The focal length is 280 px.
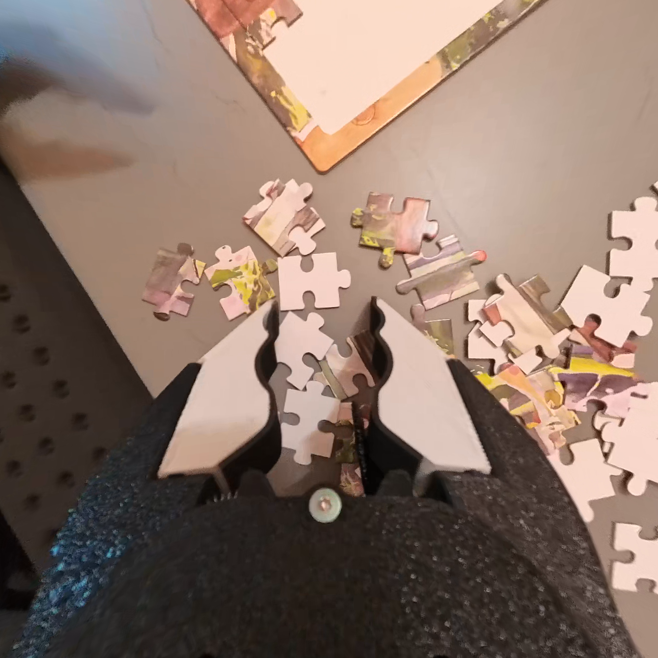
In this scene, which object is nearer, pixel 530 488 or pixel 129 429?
pixel 530 488

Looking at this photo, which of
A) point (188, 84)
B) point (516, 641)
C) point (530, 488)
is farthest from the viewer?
point (188, 84)

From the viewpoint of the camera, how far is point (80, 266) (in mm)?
172

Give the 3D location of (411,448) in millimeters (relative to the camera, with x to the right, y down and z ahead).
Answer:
(20, 28, 65)

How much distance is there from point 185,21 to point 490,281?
24.0 centimetres

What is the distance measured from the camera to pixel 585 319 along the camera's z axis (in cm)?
14.7

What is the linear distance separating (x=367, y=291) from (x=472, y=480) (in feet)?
0.37

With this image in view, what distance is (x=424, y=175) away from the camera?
0.15m

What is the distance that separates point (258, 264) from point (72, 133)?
147mm

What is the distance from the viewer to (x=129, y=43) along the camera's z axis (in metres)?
0.17

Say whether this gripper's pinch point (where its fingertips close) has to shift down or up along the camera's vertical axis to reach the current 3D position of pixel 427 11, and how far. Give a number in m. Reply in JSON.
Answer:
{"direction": "up", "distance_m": 0.163}

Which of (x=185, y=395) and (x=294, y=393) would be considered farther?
(x=294, y=393)

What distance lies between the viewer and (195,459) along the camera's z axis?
0.06m

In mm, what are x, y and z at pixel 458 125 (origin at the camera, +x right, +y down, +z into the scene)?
(72, -113, 154)

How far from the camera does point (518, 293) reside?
0.475ft

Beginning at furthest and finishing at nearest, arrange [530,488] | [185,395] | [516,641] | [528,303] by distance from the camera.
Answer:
[528,303]
[185,395]
[530,488]
[516,641]

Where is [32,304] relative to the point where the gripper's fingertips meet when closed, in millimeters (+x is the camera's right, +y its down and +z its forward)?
(-165, 2, 2)

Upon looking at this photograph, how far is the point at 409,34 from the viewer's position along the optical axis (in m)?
0.16

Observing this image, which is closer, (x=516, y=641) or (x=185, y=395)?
(x=516, y=641)

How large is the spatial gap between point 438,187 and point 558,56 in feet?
0.30

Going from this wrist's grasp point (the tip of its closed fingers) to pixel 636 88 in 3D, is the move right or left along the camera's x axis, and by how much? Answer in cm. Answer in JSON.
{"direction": "right", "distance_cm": 16.3}

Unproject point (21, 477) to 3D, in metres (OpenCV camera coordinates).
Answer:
(-0.168, 0.081, 0.151)

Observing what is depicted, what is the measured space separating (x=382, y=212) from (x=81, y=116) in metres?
0.20

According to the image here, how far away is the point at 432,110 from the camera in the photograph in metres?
0.15

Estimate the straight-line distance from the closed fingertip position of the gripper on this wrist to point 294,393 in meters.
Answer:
0.06

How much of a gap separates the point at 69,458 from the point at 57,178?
0.17m

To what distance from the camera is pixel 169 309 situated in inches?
6.55
